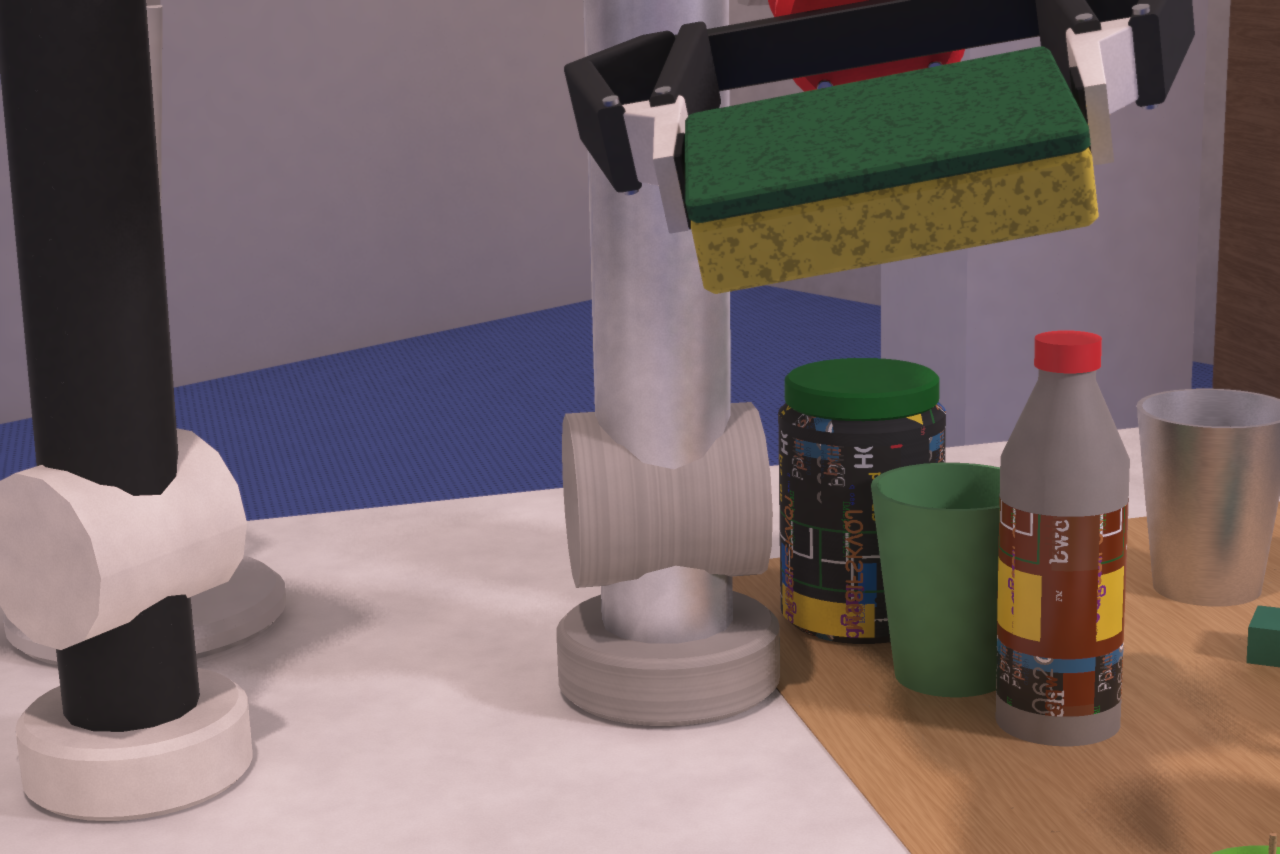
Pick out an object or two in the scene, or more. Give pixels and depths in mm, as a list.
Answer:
- sponge (887,170): 481 mm
- cup (1210,491): 1084 mm

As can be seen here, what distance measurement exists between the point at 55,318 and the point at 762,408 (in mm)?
3184

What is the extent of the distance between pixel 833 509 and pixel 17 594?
40.9cm

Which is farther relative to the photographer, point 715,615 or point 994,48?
point 994,48

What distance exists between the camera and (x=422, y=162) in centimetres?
464.6

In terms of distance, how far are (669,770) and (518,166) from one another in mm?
3997

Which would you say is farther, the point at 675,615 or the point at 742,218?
the point at 675,615

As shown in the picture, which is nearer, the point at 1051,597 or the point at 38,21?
the point at 38,21

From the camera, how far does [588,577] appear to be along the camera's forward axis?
974 mm

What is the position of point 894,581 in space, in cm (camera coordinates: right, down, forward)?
(12.6, 7.6, 99.5)

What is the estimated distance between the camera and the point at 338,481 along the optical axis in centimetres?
360.2

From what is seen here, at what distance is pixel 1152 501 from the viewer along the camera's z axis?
3.655 ft

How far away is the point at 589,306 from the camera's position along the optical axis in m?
4.991

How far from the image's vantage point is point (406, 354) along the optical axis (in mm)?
4548

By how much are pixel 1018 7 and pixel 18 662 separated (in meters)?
0.708

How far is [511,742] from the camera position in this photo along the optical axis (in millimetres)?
966

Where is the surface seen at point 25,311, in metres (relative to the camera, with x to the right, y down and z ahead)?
(-0.265, -0.050, 0.868)

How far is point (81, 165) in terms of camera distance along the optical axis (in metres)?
0.835
